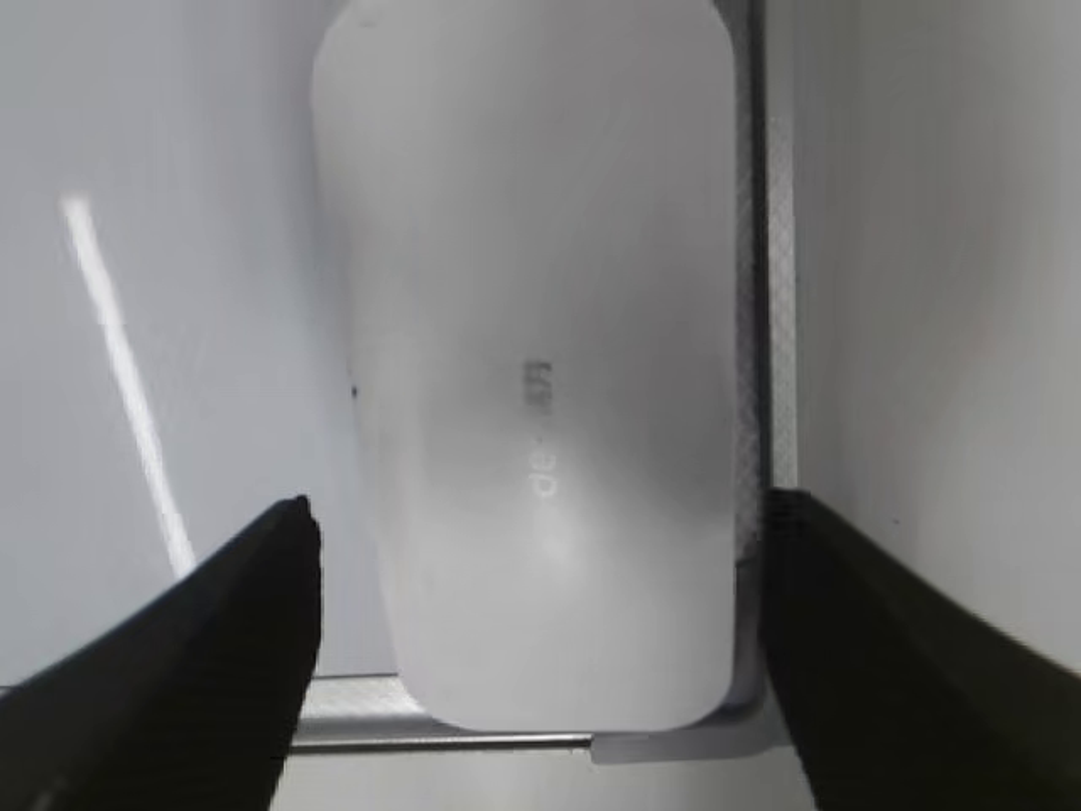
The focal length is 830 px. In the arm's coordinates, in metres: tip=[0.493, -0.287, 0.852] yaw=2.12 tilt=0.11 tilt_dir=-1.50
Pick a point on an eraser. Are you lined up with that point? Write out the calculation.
Eraser: pixel (532, 338)
Going straight down, the gripper lands at: (544, 494)
Offset right in the image ≈ -0.003 m
Offset up in the image ≈ 0.026 m
Image right, in the arm's axes = (cos(yaw), sin(yaw)) = (cos(2.12), sin(2.12)) = (-0.522, 0.853)
Image up, in the arm's axes = (-sin(yaw), cos(yaw)) = (-0.853, -0.522)
Move = offset right × image right + offset up × image up = -0.003 × (-0.522, 0.853) + 0.026 × (-0.853, -0.522) = (-0.021, -0.016) m
Goal = tip + move = (0.493, -0.287) + (-0.021, -0.016) = (0.472, -0.303) m
Distance to move = √((-0.021)² + (-0.016)²) = 0.026 m
Lined up (within 0.02 m)? 0.026 ≥ 0.02, so no
